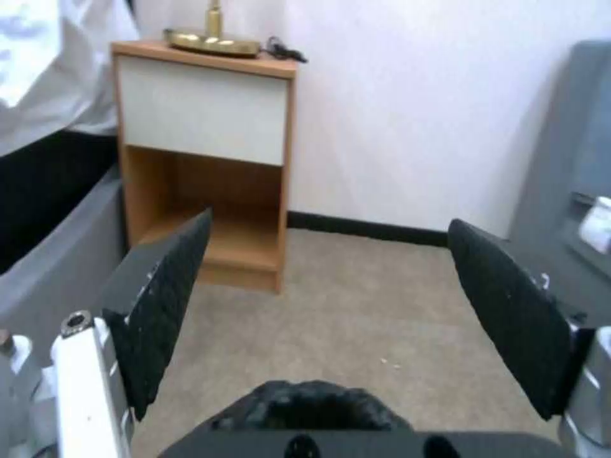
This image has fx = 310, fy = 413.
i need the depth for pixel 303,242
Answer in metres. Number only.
1.019

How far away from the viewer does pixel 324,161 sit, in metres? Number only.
1.063

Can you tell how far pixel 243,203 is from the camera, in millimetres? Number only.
1038

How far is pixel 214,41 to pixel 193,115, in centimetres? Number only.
13.1

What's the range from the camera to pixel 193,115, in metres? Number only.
0.688

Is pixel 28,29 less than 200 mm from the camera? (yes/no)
no

